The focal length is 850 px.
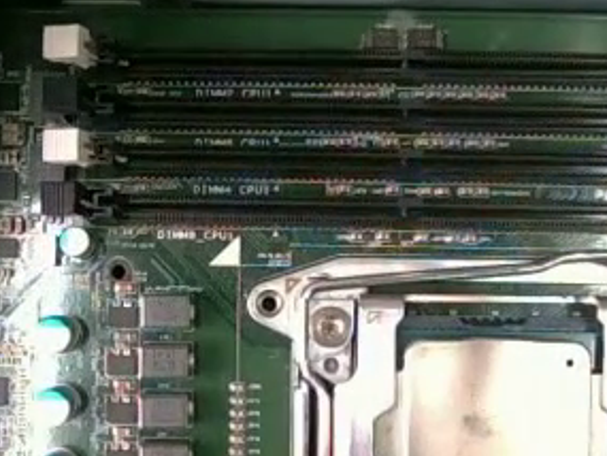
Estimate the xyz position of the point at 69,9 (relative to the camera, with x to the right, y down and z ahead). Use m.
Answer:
(-0.050, -0.047, 0.184)

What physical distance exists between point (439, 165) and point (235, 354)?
0.193 feet

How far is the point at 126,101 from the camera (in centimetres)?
17.8

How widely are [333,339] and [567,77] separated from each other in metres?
0.074

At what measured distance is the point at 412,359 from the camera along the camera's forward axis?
0.566 feet

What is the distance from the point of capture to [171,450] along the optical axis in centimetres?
16.7

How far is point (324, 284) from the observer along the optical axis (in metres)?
0.178

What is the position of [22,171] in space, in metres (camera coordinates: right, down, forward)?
(-0.060, -0.012, 0.179)

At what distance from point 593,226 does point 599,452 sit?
0.154 feet

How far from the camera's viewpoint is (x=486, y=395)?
0.563ft

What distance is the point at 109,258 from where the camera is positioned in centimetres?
17.8

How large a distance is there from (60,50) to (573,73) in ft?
0.347

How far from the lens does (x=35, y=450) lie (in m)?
0.172

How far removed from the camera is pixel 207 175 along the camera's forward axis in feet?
0.590

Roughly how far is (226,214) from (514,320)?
6.4 cm

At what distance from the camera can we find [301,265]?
7.08 inches

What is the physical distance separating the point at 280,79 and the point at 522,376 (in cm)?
7.9

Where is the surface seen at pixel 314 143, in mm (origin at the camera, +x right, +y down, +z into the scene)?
(2, -17, 182)
